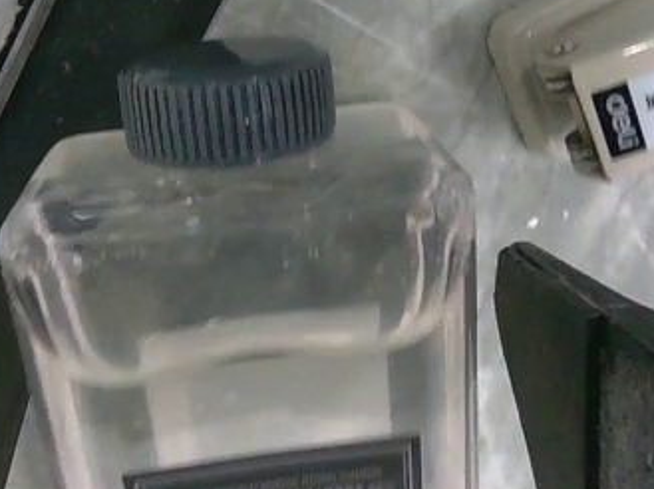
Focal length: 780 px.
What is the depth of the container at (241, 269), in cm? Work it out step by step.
True size ≈ 7.3 cm
Edge pixels: (22, 339), (474, 339)
Size in the image = 474 − 22 = 452 px
Depth = focal length × true size / size in the image = 780 × 7.3 / 452 = 12.6 cm
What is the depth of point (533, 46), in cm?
14.5
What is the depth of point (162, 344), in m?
0.118
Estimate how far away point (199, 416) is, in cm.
12.4
